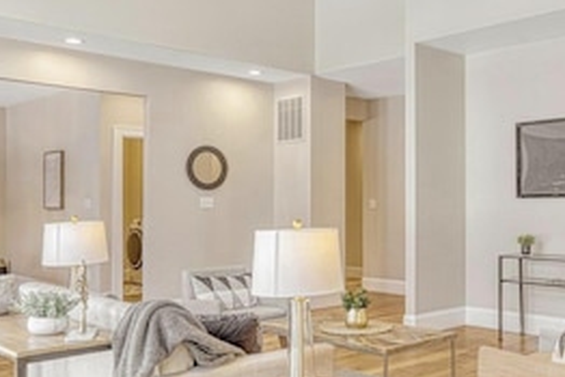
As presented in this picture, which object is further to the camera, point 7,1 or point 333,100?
point 333,100

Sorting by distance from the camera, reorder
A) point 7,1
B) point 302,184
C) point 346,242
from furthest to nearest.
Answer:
1. point 346,242
2. point 302,184
3. point 7,1

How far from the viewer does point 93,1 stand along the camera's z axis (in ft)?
20.0

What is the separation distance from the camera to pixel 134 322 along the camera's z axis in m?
2.34

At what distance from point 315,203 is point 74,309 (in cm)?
472

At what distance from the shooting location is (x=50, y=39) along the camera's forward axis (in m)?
6.39

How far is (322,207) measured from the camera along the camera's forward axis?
747cm

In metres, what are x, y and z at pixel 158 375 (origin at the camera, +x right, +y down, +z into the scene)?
(-0.40, 0.64, 2.37)

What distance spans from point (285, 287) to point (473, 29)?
4157 mm

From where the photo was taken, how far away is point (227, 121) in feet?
25.2

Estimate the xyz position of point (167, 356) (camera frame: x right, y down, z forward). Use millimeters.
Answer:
(-370, 572, 2350)

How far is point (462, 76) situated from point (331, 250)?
4.73 metres

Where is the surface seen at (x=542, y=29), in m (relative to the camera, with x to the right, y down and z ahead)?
(2.19, -1.36, 5.34)

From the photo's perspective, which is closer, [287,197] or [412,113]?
[412,113]

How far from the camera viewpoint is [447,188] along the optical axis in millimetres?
6226

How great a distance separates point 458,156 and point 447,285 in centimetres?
128

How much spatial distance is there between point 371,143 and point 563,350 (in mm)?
6699

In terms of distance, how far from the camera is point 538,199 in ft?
18.7

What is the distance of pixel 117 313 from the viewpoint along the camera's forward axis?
279cm

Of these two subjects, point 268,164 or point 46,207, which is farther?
point 46,207

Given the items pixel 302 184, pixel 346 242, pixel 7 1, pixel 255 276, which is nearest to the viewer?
pixel 255 276

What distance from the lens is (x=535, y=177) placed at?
5.69m

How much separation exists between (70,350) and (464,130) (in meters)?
4.86
